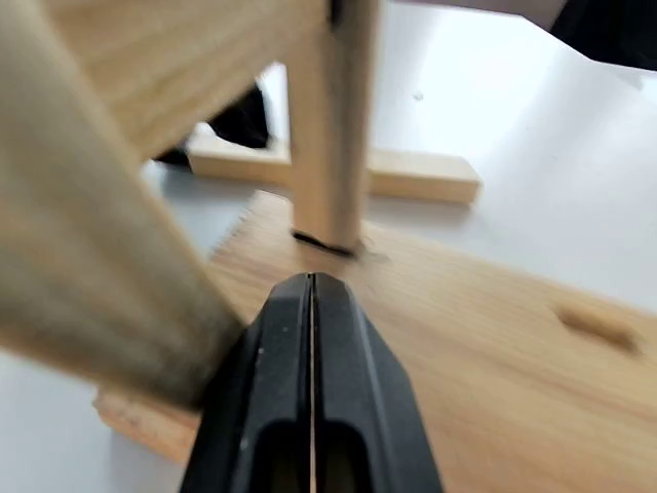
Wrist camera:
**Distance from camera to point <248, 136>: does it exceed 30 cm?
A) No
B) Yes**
A

